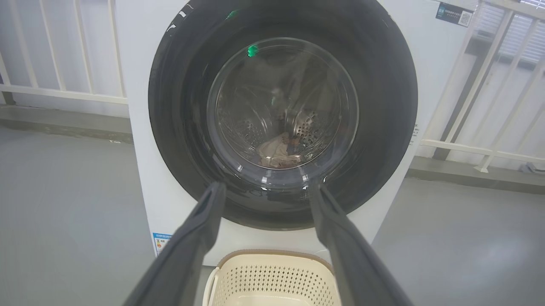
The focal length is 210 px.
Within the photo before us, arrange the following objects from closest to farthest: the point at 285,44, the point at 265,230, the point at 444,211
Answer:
the point at 285,44, the point at 265,230, the point at 444,211

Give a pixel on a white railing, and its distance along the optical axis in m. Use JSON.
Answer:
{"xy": [60, 91], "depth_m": 1.045}

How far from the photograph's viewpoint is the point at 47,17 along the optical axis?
89.6 cm

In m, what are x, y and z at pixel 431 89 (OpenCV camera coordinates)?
(0.287, -0.106, 0.364)

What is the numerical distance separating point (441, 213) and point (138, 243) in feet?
4.061

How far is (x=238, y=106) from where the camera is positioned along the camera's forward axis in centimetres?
41.3

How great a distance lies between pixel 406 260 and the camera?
67.5 cm

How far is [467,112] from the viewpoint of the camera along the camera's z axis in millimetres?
1171

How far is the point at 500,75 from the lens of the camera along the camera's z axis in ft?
3.469

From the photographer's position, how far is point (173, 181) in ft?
1.451

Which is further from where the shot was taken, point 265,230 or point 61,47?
point 61,47

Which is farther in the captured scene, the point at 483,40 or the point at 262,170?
the point at 483,40

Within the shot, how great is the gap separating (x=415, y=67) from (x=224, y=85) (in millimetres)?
335

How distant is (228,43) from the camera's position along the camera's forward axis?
32.7 centimetres

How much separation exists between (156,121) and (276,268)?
430 millimetres

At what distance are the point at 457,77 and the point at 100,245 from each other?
1.783 metres

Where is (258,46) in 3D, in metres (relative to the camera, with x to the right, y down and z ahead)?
(-0.023, -0.168, 0.342)

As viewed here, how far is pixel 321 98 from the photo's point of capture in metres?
0.400
